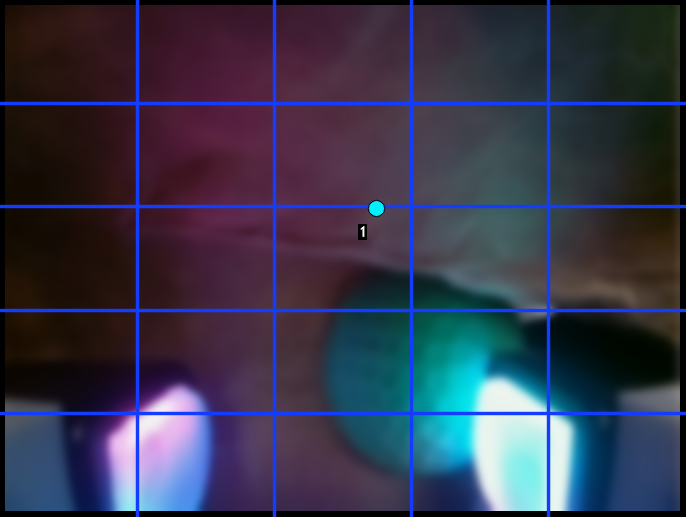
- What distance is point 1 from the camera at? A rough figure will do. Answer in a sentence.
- I'd estimate 4 in.
